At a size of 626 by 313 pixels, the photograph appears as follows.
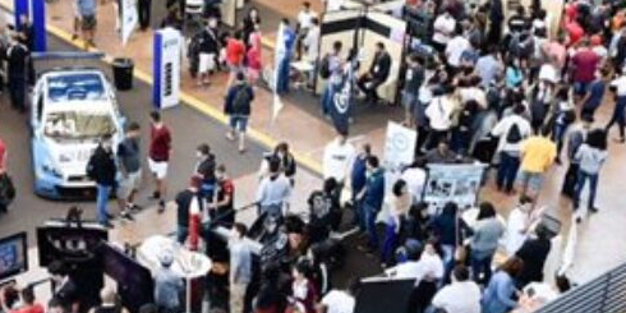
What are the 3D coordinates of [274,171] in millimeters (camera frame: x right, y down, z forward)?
(-504, 193, 12641)

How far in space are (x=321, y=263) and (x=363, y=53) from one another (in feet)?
24.1

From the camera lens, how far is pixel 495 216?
11905mm

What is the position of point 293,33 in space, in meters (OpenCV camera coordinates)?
(-0.36, -2.17, 17.60)

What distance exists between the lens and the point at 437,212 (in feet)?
42.7

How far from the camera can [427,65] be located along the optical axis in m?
17.2

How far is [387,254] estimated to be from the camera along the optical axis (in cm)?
1308

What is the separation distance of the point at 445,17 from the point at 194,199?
7.92 m

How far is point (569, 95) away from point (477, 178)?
160 inches

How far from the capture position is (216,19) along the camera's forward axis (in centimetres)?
2027

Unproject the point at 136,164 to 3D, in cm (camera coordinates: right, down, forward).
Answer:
(-247, 11, 1369)

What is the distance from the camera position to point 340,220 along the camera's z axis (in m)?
13.2

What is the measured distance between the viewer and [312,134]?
16770mm

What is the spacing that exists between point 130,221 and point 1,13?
9394 millimetres

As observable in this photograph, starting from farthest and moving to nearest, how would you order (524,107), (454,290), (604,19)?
(604,19) → (524,107) → (454,290)

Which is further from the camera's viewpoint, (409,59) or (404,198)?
(409,59)

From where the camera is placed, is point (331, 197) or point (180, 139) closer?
point (331, 197)

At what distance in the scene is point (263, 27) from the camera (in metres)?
21.5

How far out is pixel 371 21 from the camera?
17736 mm

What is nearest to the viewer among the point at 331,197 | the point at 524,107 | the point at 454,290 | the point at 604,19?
the point at 454,290

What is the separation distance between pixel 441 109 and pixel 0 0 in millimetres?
11515

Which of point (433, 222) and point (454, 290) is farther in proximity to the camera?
point (433, 222)

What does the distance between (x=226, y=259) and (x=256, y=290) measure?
2.14 feet
